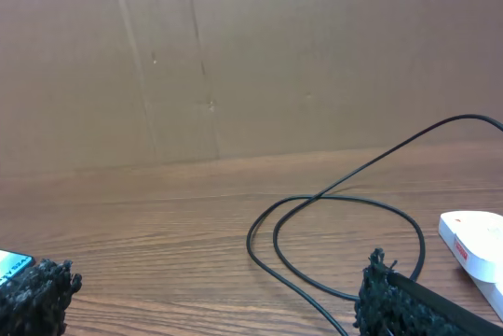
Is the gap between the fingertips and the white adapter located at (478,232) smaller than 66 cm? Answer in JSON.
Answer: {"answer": true}
